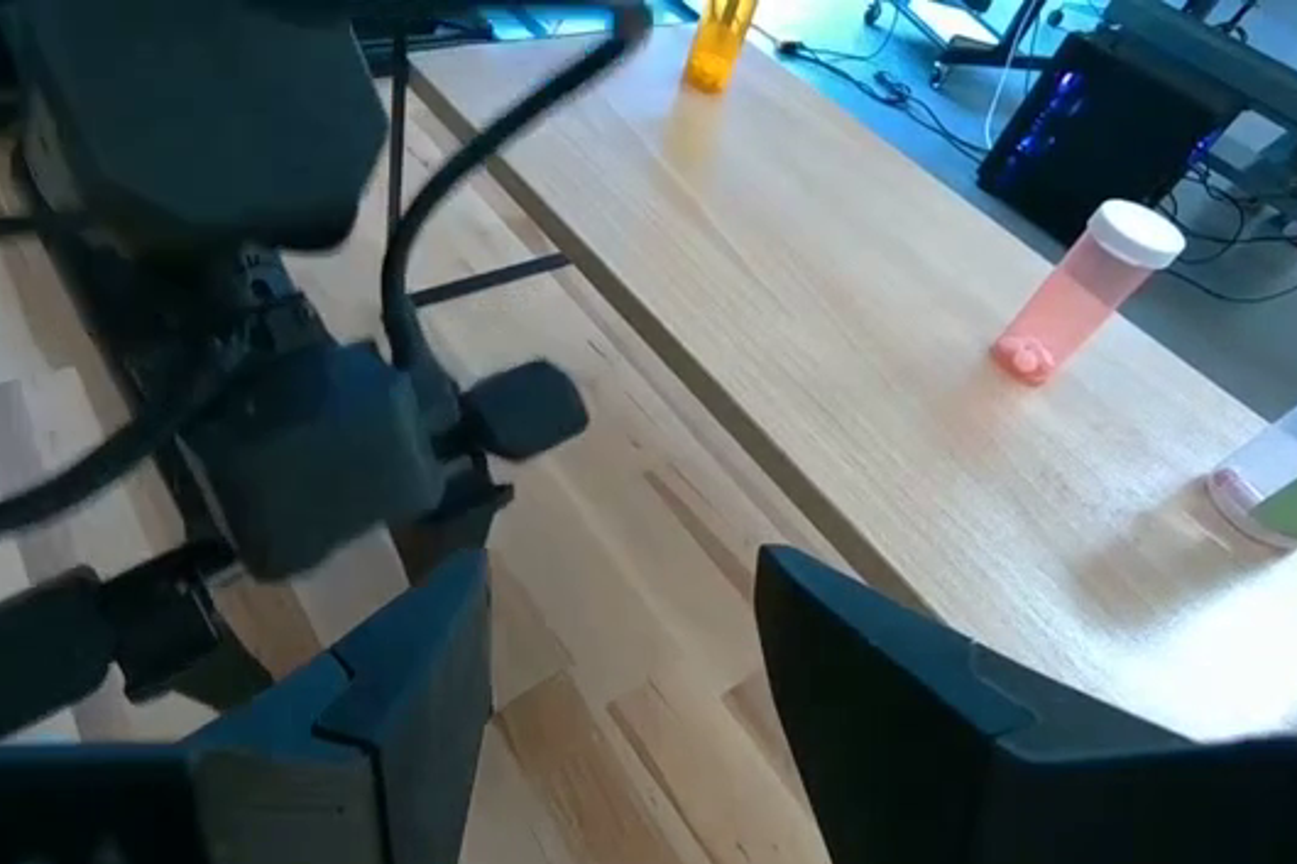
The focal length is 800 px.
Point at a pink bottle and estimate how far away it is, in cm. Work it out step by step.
Location: (1129, 243)
Edge pixels: (1057, 266), (1109, 318)
Span in pixels = sqrt((1109 - 1057)^2 + (318 - 266)^2) = 74 px
Physical span ≈ 2.4 cm
Depth = focal length * physical span / span in pixels = 800 * 2.4 / 74 = 25.9 cm
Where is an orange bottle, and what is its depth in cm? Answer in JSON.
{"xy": [706, 57], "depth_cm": 37.6}
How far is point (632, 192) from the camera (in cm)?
31.0
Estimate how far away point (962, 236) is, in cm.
33.9
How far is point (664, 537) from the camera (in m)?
0.391
